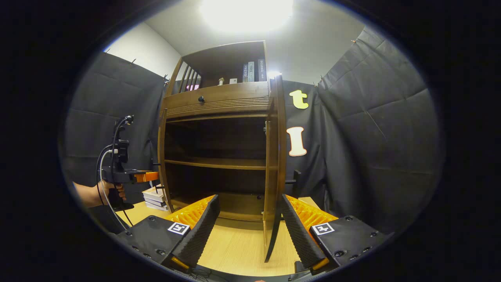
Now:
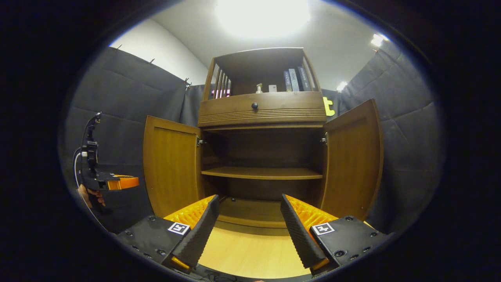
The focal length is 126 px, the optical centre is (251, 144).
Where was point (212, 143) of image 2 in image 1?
[175, 134]
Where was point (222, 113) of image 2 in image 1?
[177, 107]
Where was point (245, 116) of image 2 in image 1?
[193, 109]
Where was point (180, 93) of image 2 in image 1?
[158, 89]
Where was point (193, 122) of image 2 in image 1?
hidden
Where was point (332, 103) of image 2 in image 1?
[306, 96]
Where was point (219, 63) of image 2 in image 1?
[187, 61]
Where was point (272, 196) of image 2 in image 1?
[237, 187]
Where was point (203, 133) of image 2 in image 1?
[166, 125]
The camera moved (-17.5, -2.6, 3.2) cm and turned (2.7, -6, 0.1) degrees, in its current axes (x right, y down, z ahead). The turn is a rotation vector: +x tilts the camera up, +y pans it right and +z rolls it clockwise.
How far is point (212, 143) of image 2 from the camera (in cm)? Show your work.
Same point in image 1: (175, 134)
Lens distortion: too large to triangulate
Estimated depth ≈ 68.2 cm
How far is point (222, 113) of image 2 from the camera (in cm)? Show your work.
Same point in image 1: (177, 107)
Lens distortion: too large to triangulate
Estimated depth ≈ 52.4 cm
